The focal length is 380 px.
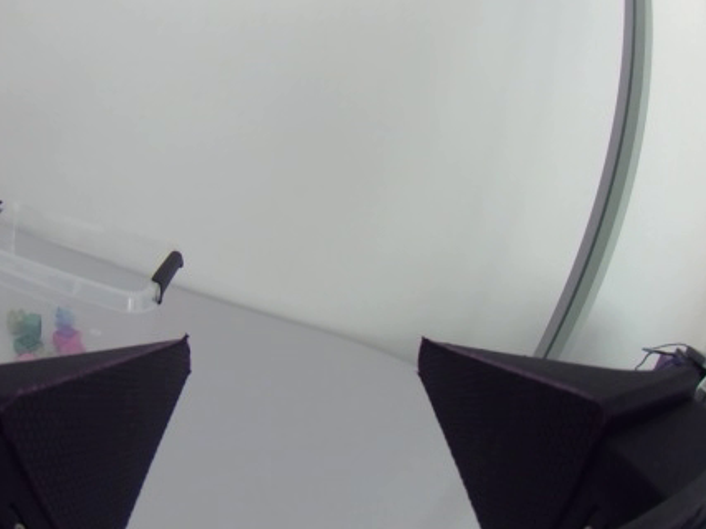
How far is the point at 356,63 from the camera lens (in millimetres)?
669

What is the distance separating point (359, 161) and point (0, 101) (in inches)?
35.85

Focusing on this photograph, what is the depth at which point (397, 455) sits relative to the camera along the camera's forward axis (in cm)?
47.4

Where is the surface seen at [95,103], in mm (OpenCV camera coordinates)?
(-541, -346, 609)

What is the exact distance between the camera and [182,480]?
30.7cm

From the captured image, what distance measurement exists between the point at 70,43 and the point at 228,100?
0.43 meters

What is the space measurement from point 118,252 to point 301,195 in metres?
0.39

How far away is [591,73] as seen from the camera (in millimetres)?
729

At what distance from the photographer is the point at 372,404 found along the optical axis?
1.920 ft

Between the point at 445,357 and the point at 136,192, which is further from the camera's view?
the point at 136,192

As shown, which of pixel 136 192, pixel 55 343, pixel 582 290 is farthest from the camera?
pixel 136 192

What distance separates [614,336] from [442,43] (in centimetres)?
97.4

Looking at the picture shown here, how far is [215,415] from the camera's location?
1.399 feet

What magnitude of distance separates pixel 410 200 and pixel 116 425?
74.0 cm

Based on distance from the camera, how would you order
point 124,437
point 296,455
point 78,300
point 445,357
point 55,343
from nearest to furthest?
1. point 124,437
2. point 445,357
3. point 78,300
4. point 55,343
5. point 296,455

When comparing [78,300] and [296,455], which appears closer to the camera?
[78,300]

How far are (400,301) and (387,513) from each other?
507mm

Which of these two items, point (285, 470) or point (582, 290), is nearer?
point (285, 470)

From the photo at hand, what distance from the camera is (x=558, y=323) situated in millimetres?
642

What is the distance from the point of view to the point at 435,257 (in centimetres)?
80.4

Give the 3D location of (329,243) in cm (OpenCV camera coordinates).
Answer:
(-4.7, -4.2, 76.5)

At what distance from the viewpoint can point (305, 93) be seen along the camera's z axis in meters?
0.67

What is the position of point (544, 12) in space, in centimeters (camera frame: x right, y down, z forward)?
(48.7, -59.5, 67.2)
